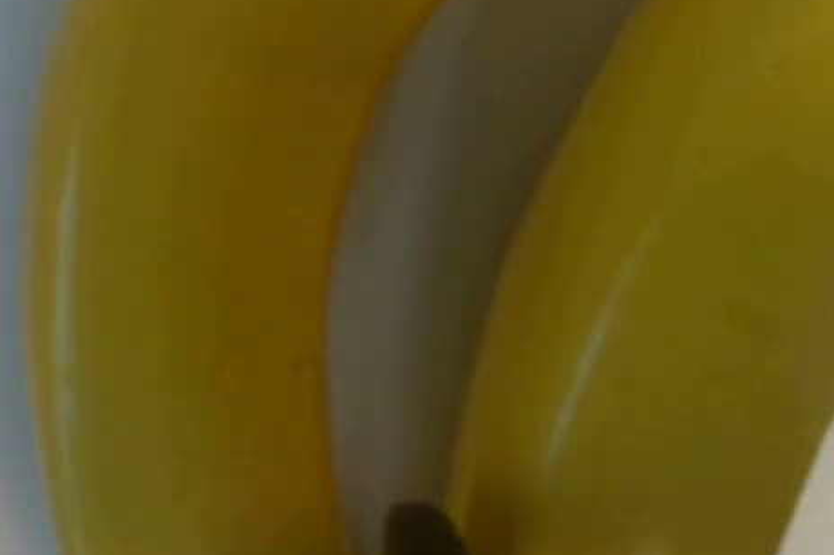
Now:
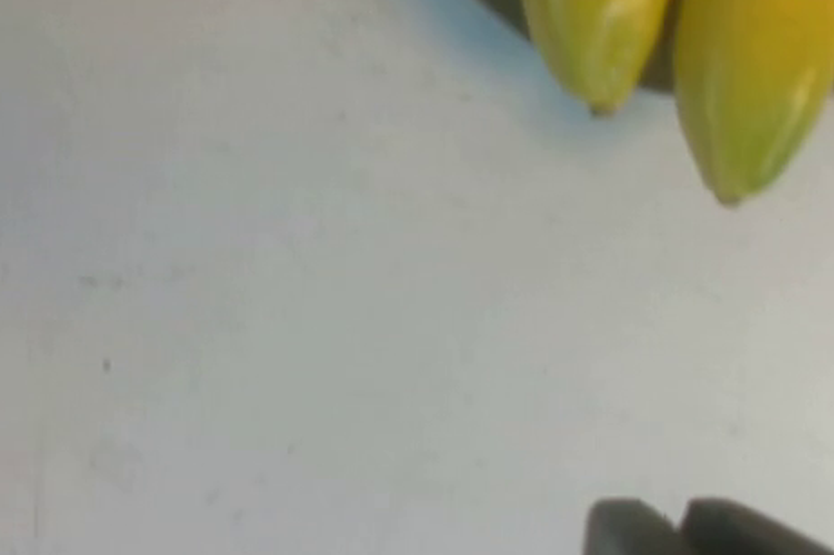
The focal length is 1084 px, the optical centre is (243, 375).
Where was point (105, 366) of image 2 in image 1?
out of view
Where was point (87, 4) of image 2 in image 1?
out of view
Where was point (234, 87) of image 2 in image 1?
out of view
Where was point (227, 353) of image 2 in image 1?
out of view
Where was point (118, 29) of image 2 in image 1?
out of view
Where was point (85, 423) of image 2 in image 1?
out of view
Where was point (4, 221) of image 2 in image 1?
out of view
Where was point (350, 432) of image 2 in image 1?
out of view
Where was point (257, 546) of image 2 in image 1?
out of view
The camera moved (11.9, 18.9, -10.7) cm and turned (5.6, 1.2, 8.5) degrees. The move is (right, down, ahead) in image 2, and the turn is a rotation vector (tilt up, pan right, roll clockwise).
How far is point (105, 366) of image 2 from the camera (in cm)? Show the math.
Match in image 1: out of view, so can't triangulate
Estimated depth ≈ 29.6 cm
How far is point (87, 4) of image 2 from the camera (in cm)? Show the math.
Match in image 1: out of view, so can't triangulate
Estimated depth ≈ 27.6 cm
